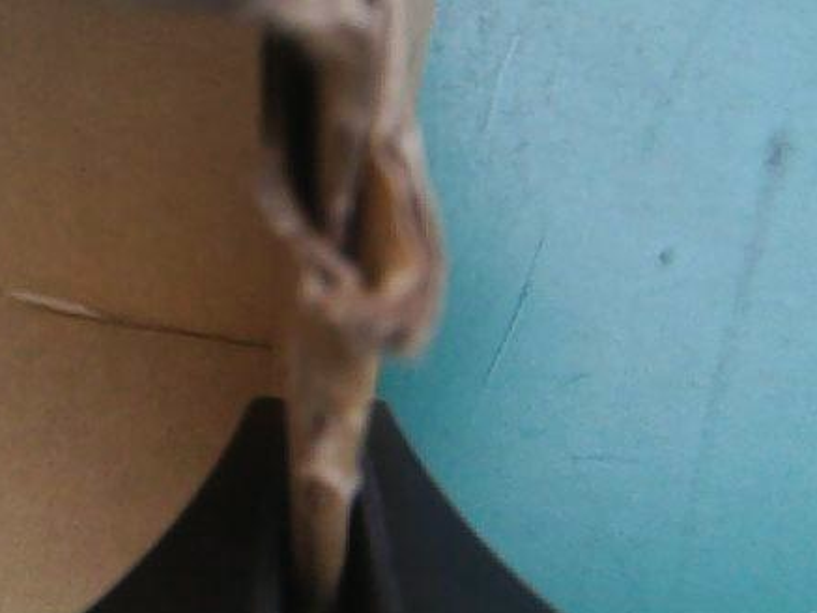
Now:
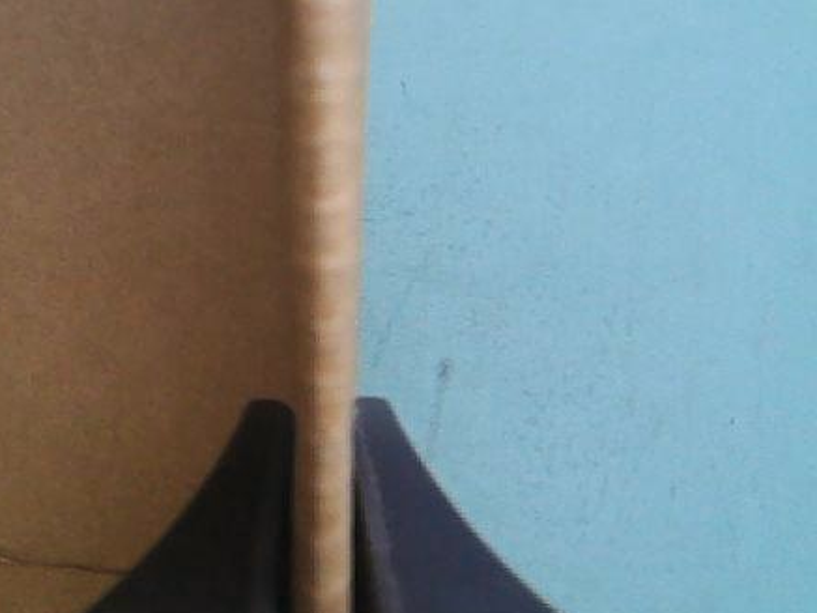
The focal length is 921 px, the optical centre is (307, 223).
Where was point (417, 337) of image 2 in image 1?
[729, 98]
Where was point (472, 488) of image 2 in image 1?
[815, 363]
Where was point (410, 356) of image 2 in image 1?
[713, 133]
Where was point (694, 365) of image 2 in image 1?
out of view
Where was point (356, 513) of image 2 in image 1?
on the gripper
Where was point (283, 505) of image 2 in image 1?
on the gripper
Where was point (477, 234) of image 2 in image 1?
out of view
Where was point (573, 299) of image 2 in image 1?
out of view
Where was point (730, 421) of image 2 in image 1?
out of view
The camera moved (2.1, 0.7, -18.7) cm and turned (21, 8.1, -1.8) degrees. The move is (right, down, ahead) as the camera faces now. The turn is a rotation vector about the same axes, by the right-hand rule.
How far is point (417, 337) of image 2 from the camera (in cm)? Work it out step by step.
Match in image 1: (729, 98)
Lens distortion: small
Corrected for the turn = (729, 98) rotated by (-21, -8.1, 1.8) degrees = (584, 449)
Parallax in x = 584 − 417 = 167 px
Pixels from centre = 584 − 307 = 277 px
Depth = (focal length × move right − pixels from centre × move ahead) / parallax = (921 × 2.1 − 277 × (-18.7)) / 167 = (1934.1 − (-5179.9)) / 167 = 7114 / 167 = 42.6 cm
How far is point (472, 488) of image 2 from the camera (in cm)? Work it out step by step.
Match in image 1: (815, 363)
Lens distortion: small
Corrected for the turn = (815, 363) rotated by (-21, -8.1, 1.8) degrees = (700, 739)
Parallax in y = 739 − 488 = 251 px
Pixels from centre = 739 − 223 = 516 px
Depth = (focal length × move down − pixels from centre × move ahead) / parallax = (921 × 0.7 − 516 × (-18.7)) / 251 = (644.7 − (-9649.2)) / 251 = 10293.9 / 251 = 41.0 cm
